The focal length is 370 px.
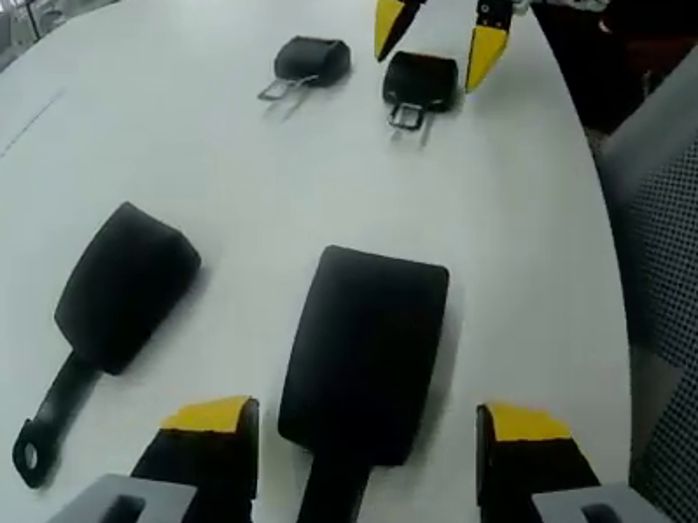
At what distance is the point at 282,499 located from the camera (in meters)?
0.118

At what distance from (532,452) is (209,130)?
259 mm

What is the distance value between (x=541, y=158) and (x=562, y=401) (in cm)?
15.1

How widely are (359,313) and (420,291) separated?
0.89 inches

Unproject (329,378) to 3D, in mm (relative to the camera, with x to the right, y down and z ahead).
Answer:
(-6, 39, 118)

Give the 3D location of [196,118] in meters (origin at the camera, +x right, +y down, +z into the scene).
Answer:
(-0.117, -0.106, 0.249)

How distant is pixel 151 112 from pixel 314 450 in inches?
11.10

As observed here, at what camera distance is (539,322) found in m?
0.151

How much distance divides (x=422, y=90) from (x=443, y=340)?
163 millimetres

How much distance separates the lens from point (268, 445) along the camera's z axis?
0.131 m

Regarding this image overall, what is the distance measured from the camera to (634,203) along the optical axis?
184mm

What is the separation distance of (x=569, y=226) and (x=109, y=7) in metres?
0.984

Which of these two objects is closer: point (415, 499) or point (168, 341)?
point (415, 499)

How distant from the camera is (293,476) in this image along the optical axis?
123mm

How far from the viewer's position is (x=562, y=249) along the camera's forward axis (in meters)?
0.171

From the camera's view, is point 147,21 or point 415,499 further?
point 147,21

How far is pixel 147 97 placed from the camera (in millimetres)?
278

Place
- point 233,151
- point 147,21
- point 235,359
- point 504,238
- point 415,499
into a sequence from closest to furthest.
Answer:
point 415,499, point 235,359, point 504,238, point 233,151, point 147,21

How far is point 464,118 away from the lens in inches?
9.12

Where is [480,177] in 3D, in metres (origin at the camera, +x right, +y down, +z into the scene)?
(0.076, -0.047, 0.201)

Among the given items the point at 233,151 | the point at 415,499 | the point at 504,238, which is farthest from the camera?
the point at 233,151

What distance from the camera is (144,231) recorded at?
15.7cm
